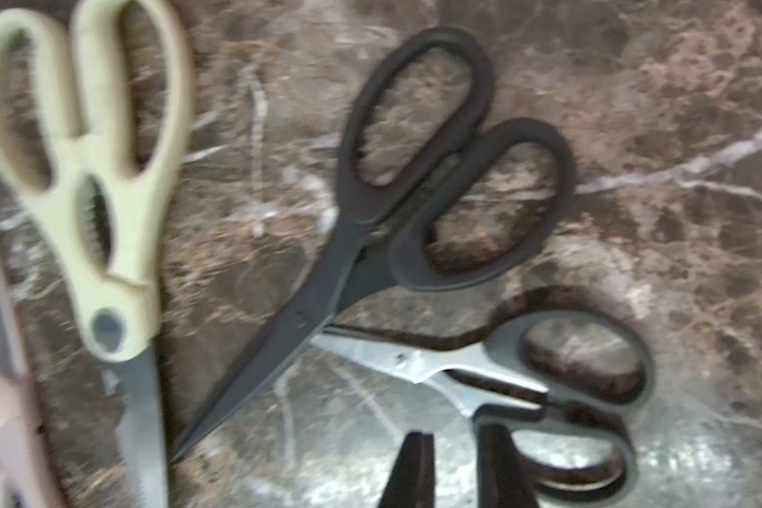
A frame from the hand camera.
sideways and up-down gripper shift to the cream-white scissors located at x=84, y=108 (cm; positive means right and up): (-12.7, +3.8)
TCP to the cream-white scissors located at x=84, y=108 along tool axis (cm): 9.5
